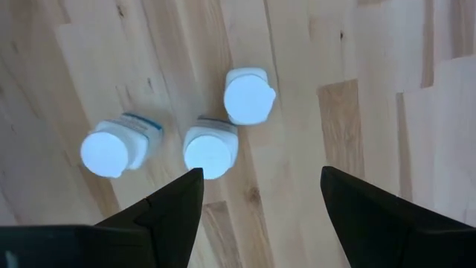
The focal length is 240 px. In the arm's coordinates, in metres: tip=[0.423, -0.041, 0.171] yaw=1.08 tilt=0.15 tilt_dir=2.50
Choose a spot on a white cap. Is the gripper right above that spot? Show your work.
White cap: pixel (207, 153)
Going straight down, the gripper lands at: (246, 123)
Offset right in the image: about -0.035 m
Offset up in the image: about -0.013 m
Image right, in the arm's axes = (cos(yaw), sin(yaw)) = (cos(1.08), sin(1.08)) = (0.471, 0.882)
Image up, in the arm's axes = (-sin(yaw), cos(yaw)) = (-0.882, 0.471)
Move = offset right * image right + offset up * image up = -0.035 * (0.471, 0.882) + (-0.013) * (-0.882, 0.471) = (-0.005, -0.037) m
New position = tip + move = (0.423, -0.041) + (-0.005, -0.037) = (0.418, -0.078) m
Distance to move = sqrt((-0.005)^2 + (-0.037)^2) = 0.037 m
Lined up (within 0.02 m)? 0.037 >= 0.02, so no
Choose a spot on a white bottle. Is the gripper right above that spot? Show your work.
White bottle: pixel (123, 141)
Going straight down, the gripper lands at: (246, 123)
Offset right in the image: about -0.104 m
Offset up in the image: about -0.002 m
Image right, in the arm's axes = (cos(yaw), sin(yaw)) = (cos(1.08), sin(1.08)) = (0.471, 0.882)
Image up, in the arm's axes = (-sin(yaw), cos(yaw)) = (-0.882, 0.471)
Move = offset right * image right + offset up * image up = -0.104 * (0.471, 0.882) + (-0.002) * (-0.882, 0.471) = (-0.047, -0.093) m
New position = tip + move = (0.423, -0.041) + (-0.047, -0.093) = (0.376, -0.134) m
Distance to move = sqrt((-0.047)^2 + (-0.093)^2) = 0.104 m
Lined up (within 0.02 m)? 0.104 >= 0.02, so no
